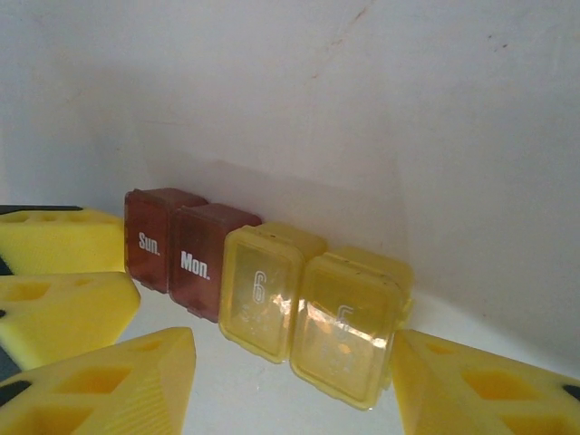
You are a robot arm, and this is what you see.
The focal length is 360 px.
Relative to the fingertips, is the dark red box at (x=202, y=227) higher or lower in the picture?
Higher.
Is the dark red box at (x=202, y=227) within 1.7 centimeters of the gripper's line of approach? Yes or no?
no
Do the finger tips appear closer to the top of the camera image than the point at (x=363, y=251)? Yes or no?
No.
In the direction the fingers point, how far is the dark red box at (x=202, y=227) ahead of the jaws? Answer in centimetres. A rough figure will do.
Approximately 4 centimeters.
